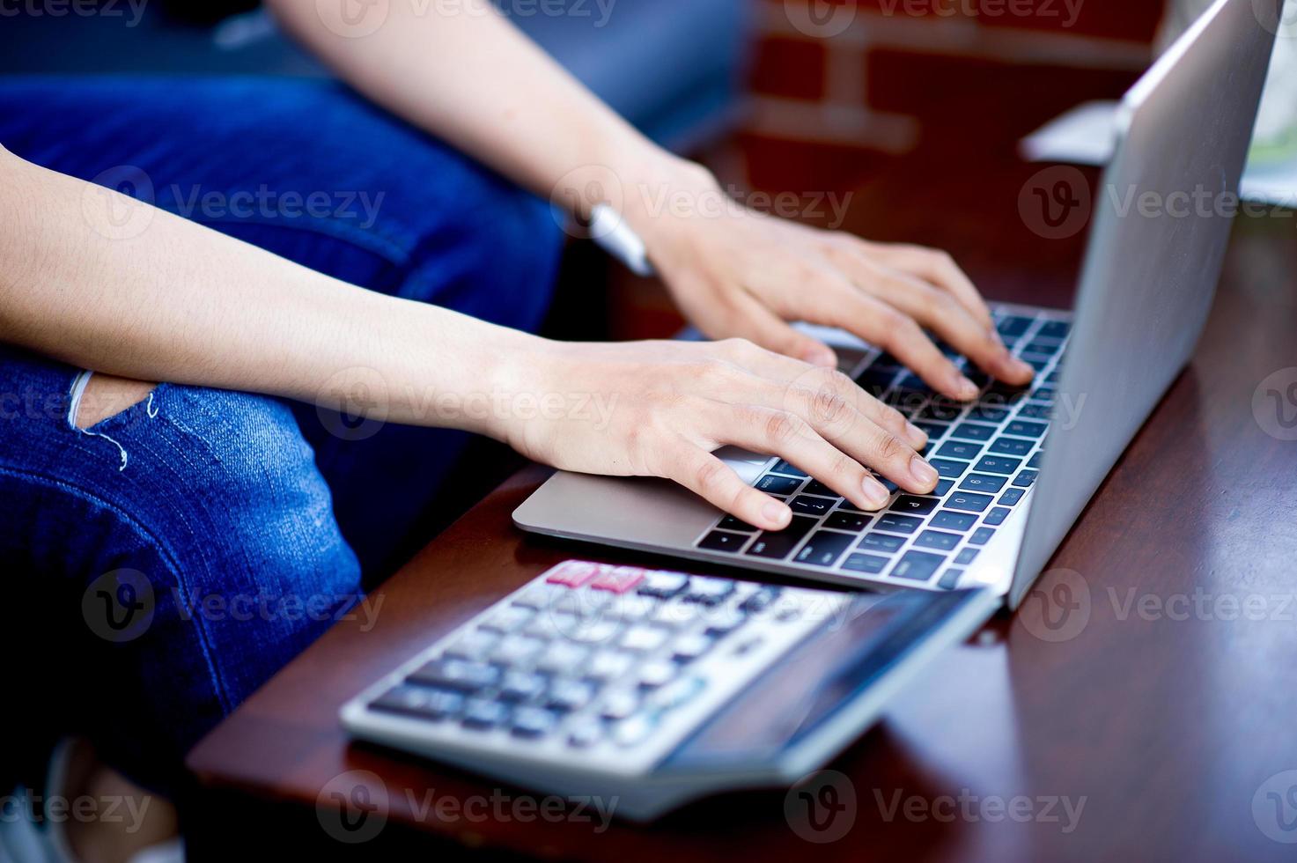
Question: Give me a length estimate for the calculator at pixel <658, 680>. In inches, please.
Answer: 7.1 in

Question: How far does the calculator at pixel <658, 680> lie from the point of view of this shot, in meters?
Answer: 0.519 m

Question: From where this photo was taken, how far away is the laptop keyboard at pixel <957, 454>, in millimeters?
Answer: 668 mm

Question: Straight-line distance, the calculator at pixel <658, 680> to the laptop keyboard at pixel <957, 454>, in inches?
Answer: 7.6 in

